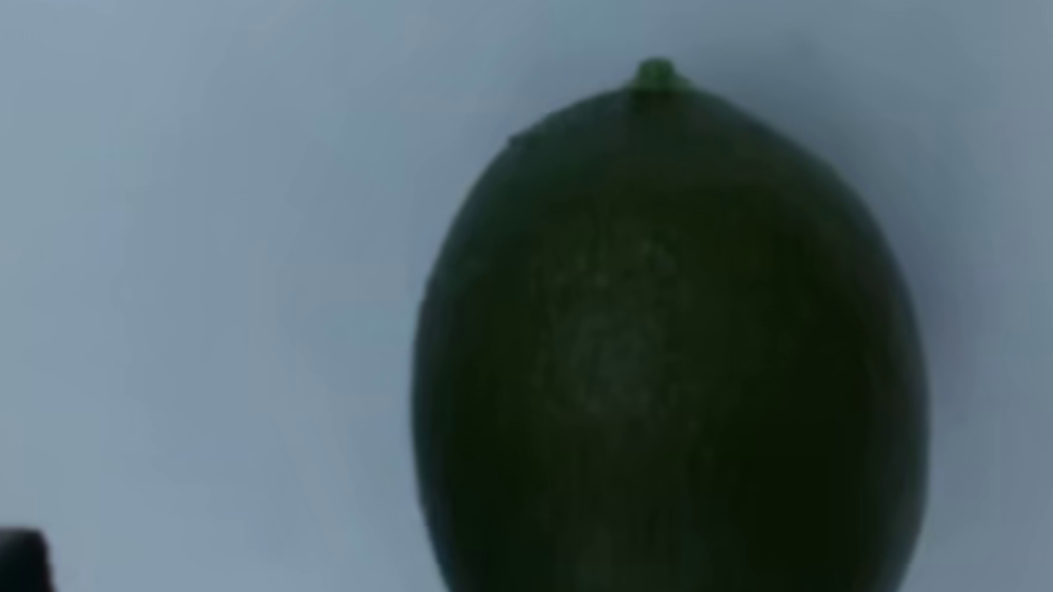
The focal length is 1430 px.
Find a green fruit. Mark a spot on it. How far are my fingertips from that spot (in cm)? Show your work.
Where the fingertips would meet: at (584, 584), depth ≈ 12.0 cm
Green fruit: at (673, 379), depth ≈ 13.7 cm
Ahead = object depth − fingertip depth = 13.7 − 12.0 = 1.7 cm
Right of the fingertips ≈ 0.9 cm
Down from the fingertips ≈ -1.5 cm
Straight-line distance = √(ahead² + right² + down²) = √(1.7² + 0.9² + (-1.5)²) = 2.4 cm
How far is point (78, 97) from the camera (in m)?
0.194
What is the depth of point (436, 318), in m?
0.154
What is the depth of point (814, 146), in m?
0.193
